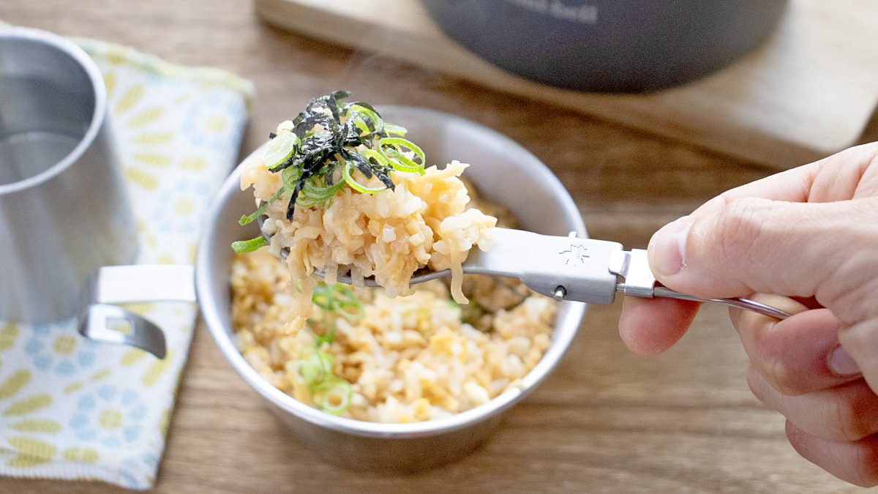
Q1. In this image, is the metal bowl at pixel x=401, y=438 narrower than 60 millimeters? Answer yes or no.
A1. No

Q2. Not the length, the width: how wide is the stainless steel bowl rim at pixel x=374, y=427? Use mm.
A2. Around 111 millimeters

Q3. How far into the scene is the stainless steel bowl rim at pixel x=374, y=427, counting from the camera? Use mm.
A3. Around 393 millimeters

